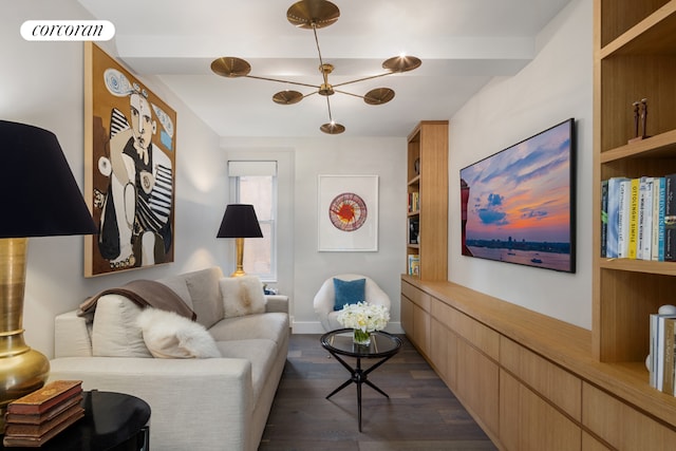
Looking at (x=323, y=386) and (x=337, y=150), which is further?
(x=337, y=150)

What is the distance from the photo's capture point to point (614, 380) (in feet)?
3.93

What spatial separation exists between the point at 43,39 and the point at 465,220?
3.21 metres

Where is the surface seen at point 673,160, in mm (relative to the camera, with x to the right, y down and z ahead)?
(1300, -254, 1324)

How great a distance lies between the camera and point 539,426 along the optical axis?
1646mm

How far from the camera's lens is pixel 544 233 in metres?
2.12

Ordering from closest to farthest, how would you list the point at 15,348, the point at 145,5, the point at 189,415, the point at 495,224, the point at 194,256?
the point at 15,348 < the point at 189,415 < the point at 145,5 < the point at 495,224 < the point at 194,256

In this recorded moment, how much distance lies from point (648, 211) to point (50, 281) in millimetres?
2632

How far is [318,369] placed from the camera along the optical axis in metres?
3.31

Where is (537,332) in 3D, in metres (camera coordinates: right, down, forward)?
(1.03, 0.55, 1.77)

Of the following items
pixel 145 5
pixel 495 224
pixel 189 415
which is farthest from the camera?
pixel 495 224

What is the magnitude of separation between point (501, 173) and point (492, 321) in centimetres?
116

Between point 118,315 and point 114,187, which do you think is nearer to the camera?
point 118,315

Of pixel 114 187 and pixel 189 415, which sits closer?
pixel 189 415

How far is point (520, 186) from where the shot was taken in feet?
7.77

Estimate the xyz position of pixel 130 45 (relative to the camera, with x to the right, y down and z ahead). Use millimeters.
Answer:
(-1380, -1194, 2271)

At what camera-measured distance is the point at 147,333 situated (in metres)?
1.73

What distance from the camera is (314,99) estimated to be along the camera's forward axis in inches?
131

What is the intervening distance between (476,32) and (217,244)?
361 centimetres

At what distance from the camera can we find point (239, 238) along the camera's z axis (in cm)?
387

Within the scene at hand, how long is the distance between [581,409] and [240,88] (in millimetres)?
3203

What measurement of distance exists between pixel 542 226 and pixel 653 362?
1.13 m

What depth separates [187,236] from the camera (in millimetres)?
3486
